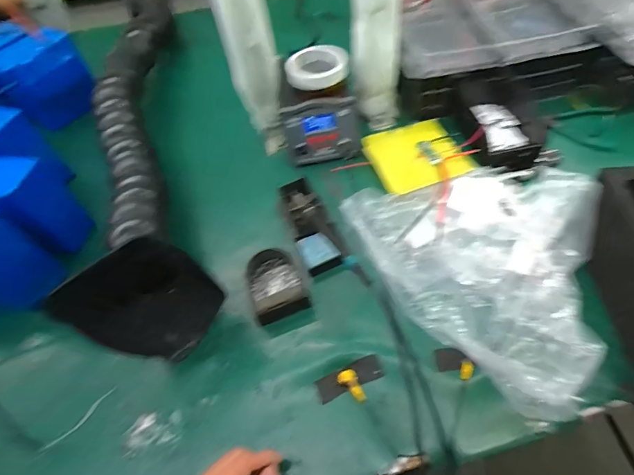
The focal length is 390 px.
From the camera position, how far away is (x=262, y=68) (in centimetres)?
64.2

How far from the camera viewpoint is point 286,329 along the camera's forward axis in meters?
0.55

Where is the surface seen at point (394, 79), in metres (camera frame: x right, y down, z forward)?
(0.144, -0.289, 0.704)

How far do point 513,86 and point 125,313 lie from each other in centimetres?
75.9

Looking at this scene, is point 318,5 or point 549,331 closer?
point 549,331

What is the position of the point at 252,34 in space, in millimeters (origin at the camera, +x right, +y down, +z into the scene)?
(-93, -303, 591)

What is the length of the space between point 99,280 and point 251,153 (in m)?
0.99

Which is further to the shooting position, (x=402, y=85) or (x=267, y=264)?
(x=402, y=85)

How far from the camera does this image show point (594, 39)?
2.171 ft

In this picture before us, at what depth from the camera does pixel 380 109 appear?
29.09 inches

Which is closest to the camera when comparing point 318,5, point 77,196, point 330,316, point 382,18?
point 330,316

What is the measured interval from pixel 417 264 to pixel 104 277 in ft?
1.22

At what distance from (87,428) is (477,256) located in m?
0.53

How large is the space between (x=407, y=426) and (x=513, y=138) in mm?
514

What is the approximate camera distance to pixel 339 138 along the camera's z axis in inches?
27.03

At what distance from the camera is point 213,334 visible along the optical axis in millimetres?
550

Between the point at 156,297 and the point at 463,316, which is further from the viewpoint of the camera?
the point at 156,297

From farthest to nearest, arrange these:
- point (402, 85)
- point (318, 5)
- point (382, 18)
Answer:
1. point (318, 5)
2. point (402, 85)
3. point (382, 18)

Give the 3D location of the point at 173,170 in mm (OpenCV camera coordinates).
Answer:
(-377, -179, 1091)

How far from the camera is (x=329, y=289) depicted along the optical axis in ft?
1.88

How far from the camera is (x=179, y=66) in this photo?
1015mm

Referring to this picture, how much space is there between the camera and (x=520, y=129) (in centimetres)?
69.0
